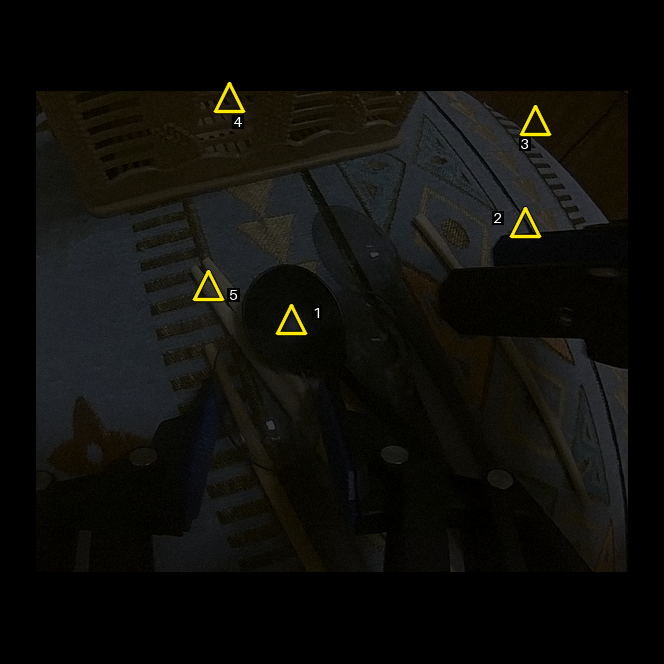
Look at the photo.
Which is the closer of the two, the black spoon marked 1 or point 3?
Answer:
The black spoon marked 1
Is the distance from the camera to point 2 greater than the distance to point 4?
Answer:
Yes
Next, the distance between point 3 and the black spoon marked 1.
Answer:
664 millimetres
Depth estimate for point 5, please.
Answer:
135 millimetres
